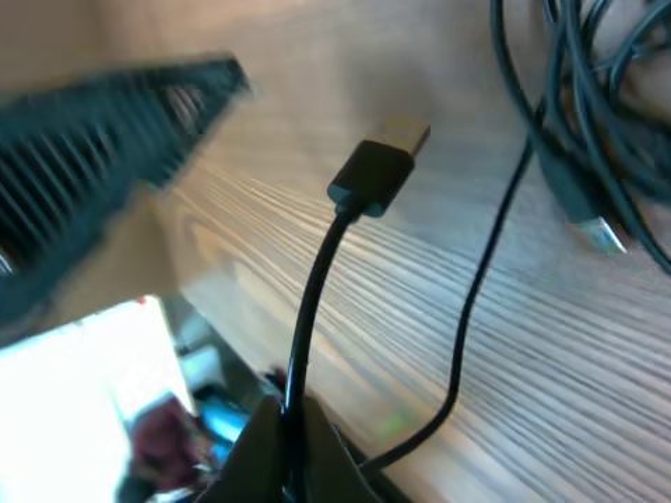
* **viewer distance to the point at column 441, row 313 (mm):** 252
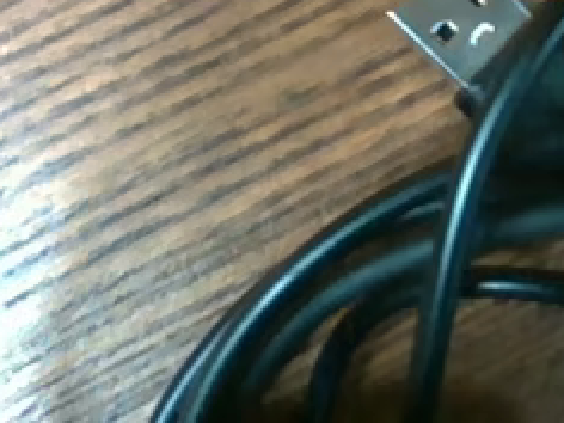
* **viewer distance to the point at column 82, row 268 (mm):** 99
